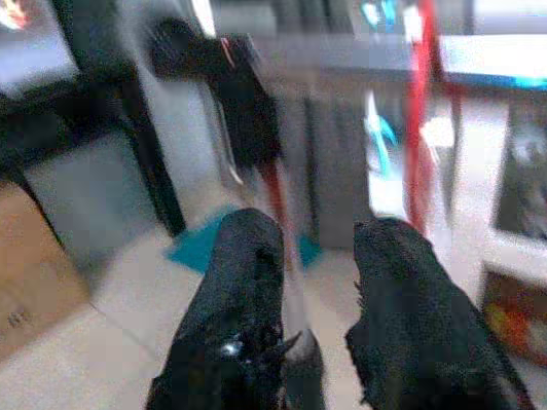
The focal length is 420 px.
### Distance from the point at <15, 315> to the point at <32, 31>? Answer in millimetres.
748

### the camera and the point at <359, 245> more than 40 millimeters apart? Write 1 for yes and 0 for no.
1

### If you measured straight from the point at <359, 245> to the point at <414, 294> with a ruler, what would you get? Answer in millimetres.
21

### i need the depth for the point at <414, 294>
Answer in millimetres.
69

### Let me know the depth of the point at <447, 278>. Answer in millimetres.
74

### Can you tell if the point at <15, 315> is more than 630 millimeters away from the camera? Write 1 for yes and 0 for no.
1

